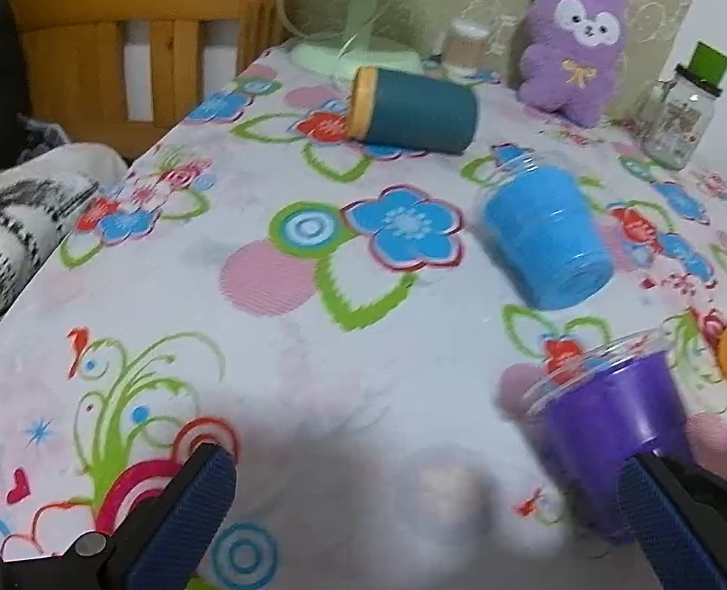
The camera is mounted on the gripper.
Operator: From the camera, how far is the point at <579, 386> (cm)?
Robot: 16.7 centimetres.
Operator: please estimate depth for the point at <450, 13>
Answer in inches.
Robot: 22.2 inches.
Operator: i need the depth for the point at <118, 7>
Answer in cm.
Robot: 55.9 centimetres.
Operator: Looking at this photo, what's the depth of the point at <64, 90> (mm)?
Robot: 673 millimetres.
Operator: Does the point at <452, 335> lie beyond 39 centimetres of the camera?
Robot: No.
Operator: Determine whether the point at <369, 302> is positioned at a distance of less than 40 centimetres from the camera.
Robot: Yes.
